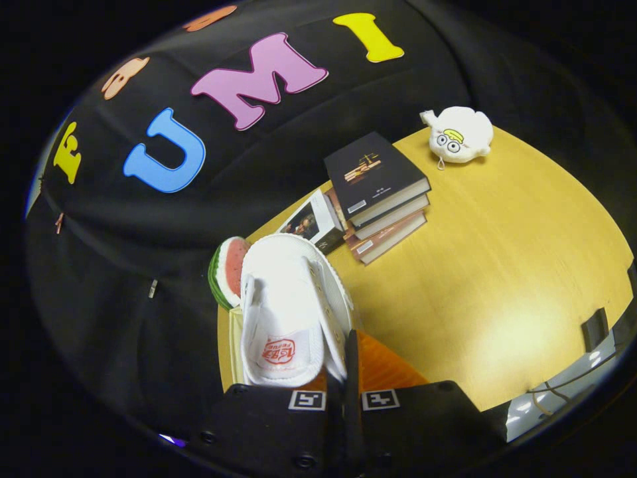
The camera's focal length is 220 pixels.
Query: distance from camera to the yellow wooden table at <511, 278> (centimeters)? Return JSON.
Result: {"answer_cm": 24.4}
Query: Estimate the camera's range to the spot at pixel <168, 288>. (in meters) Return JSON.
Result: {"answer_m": 0.920}
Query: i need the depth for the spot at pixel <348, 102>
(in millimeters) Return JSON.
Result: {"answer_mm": 587}
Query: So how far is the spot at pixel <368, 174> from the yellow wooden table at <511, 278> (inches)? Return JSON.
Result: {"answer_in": 13.9}
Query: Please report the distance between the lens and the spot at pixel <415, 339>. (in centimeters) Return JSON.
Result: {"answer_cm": 30.2}
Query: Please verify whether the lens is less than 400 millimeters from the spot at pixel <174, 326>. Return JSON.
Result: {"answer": false}
